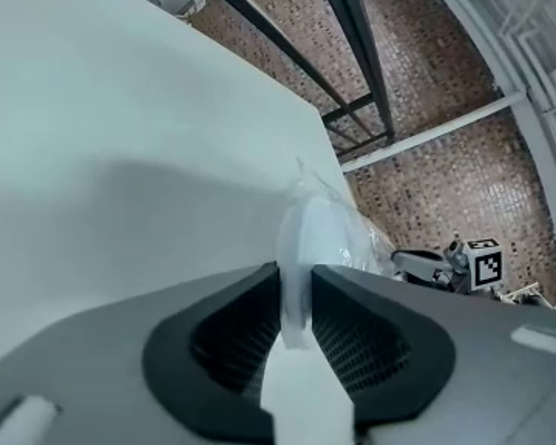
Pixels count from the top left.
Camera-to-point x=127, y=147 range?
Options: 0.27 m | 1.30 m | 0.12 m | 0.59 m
0.12 m
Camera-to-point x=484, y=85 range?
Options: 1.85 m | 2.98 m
1.85 m
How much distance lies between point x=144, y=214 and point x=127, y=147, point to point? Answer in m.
0.04 m
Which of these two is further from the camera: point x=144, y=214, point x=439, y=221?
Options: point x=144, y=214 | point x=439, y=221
point x=439, y=221
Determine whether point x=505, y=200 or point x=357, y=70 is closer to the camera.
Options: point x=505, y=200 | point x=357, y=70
point x=505, y=200
